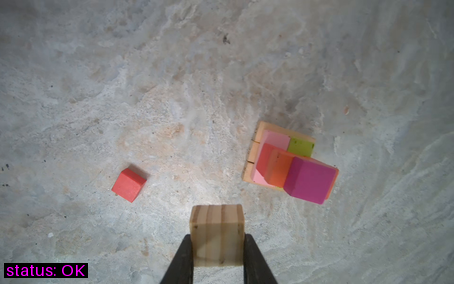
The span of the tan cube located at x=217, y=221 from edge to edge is 28 mm.
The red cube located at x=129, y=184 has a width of 32 mm.
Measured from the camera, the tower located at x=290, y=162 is 142 mm away.
